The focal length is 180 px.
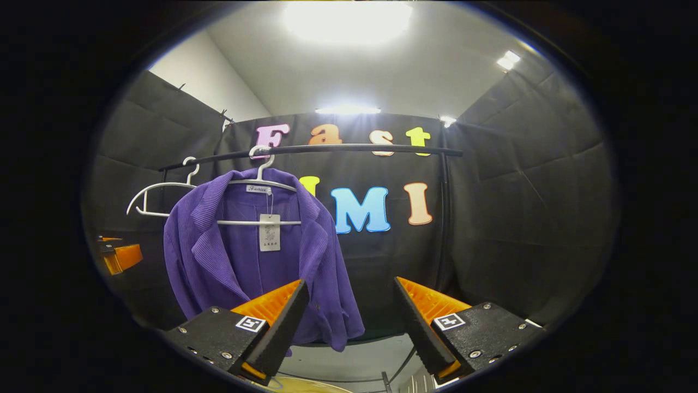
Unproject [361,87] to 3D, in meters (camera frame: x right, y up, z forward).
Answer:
(0.174, 2.024, 2.207)

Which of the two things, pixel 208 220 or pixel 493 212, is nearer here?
pixel 208 220

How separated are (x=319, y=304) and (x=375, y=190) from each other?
806 mm

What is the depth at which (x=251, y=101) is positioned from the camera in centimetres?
220.5

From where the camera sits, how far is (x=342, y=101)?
258.5 centimetres

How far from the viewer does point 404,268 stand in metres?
0.949

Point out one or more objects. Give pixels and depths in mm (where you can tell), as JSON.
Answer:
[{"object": "hamper", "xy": [311, 386]}, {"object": "empty white hanger", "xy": [155, 199]}, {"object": "paper tag", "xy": [269, 231], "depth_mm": 353}, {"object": "black rail", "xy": [327, 148], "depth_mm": 364}, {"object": "purple ribbed jacket", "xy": [245, 261], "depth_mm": 305}]

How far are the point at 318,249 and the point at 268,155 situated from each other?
263 millimetres

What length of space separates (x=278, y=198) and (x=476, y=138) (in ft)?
3.621

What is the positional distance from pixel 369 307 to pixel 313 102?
3.340 meters

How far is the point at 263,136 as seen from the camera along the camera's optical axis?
3.564ft

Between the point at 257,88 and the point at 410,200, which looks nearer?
the point at 410,200

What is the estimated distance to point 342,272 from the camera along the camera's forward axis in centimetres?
42.3

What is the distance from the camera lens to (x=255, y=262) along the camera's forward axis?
32.1 cm

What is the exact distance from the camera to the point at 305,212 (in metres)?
0.363

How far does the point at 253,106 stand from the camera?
2323 mm

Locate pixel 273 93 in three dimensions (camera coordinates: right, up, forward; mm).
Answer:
(-1348, 2115, 2266)

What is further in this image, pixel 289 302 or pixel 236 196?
pixel 236 196
